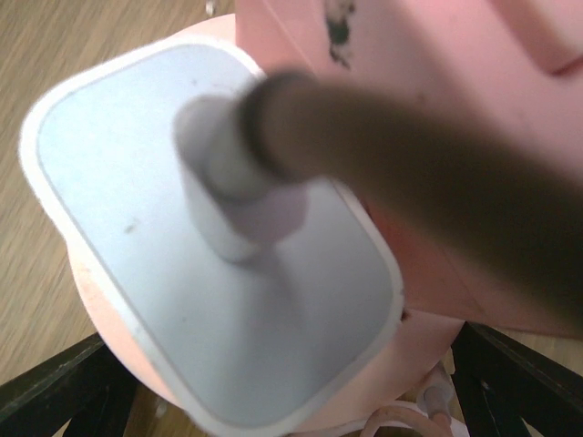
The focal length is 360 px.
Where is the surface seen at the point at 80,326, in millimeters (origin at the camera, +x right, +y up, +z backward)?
(-59, -30, -98)

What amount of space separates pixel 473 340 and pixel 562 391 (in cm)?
2.4

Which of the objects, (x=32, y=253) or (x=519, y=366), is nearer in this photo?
(x=519, y=366)

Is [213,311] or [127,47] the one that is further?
[127,47]

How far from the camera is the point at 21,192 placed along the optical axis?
0.329 ft

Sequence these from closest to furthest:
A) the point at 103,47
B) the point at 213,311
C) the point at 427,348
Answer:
1. the point at 213,311
2. the point at 427,348
3. the point at 103,47

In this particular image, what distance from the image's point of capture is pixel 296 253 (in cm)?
6.1

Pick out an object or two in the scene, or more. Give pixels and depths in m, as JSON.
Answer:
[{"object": "white plug", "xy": [436, 398], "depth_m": 0.088}]

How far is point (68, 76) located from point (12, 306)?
6.8 centimetres

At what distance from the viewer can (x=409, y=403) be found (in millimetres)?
91

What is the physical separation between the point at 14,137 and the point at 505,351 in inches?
5.44

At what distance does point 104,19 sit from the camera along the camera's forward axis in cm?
11.1

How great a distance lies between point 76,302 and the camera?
99 millimetres

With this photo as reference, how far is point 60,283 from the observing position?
0.099m

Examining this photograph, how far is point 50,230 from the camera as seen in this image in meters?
0.100

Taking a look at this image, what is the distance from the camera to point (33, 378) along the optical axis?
0.065m

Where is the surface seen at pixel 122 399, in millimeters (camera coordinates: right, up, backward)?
(-41, -43, -85)
